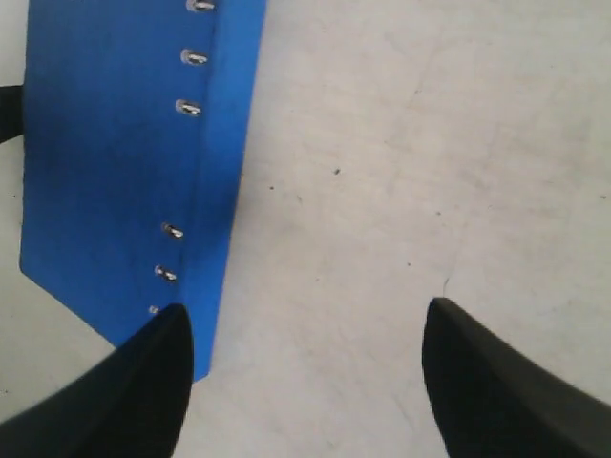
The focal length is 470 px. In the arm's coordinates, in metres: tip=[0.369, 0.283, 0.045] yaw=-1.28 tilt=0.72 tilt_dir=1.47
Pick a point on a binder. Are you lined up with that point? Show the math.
Binder: at (115, 143)
Spot straight below the gripper: (397, 300)
Gap right in the image ≈ -0.130 m
Gap up in the image ≈ 0.053 m
Image right, in the arm's axes = (cos(yaw), sin(yaw)) = (cos(-1.28), sin(-1.28)) = (0.287, -0.958)
Image up, in the arm's axes = (-sin(yaw), cos(yaw)) = (0.958, 0.287)
Move = gap right × image right + gap up × image up = -0.130 × (0.287, -0.958) + 0.053 × (0.958, 0.287) = (0.013, 0.140) m
Goal = tip + move = (0.369, 0.283) + (0.013, 0.140) = (0.382, 0.423) m
Length of the move = √(0.013² + 0.140²) = 0.141 m
Lined up (within 0.02 m)? 0.141 ≥ 0.02, so no
